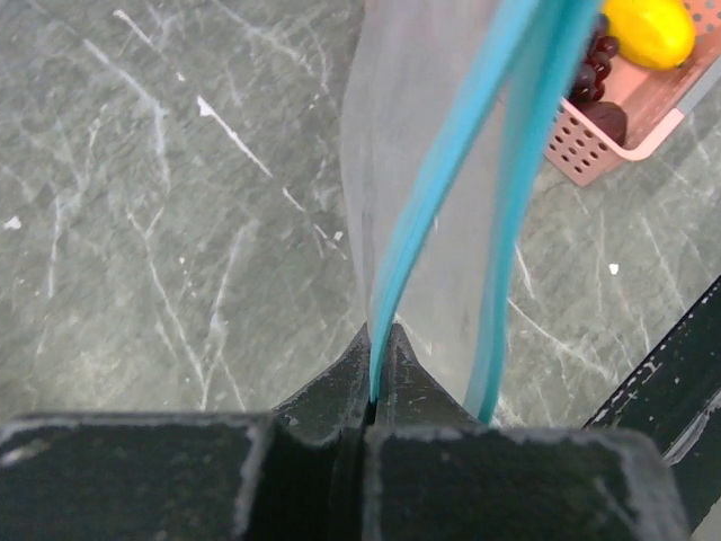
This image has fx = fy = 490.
1. Estimate the distance from the camera to the surface at (708, 391). I need it in cm.
38.9 centimeters
2. Quick check: how far is the surface at (227, 91) from the surface at (708, 391)? I need it in cm.
49.4 centimeters
3. From the surface at (292, 189), how far is the surface at (34, 284)? I need it in cm.
21.4 centimeters
4. Distance of the surface at (34, 284) from camera < 70 centimeters?
Yes
5. Judging from the image, how far is the surface at (702, 267) from the surface at (584, 333)? I need it in cm.
13.3 centimeters
6. does the surface at (702, 267) exceed 20 centimeters in distance from the camera
Yes
7. does the surface at (584, 333) sit further than 20 centimeters away from the lens
Yes
